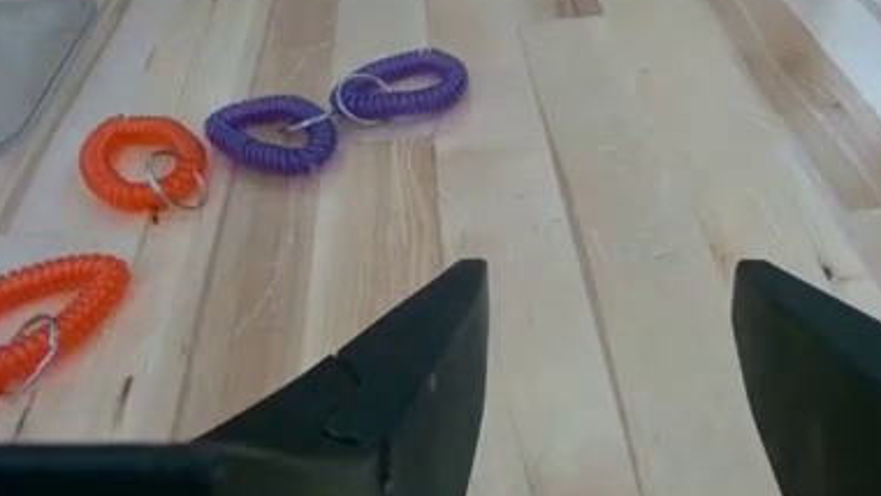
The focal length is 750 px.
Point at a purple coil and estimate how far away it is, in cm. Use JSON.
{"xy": [260, 156], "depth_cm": 29.2}
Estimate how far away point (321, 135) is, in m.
0.301
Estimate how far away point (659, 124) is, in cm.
31.2
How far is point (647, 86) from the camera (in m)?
0.333
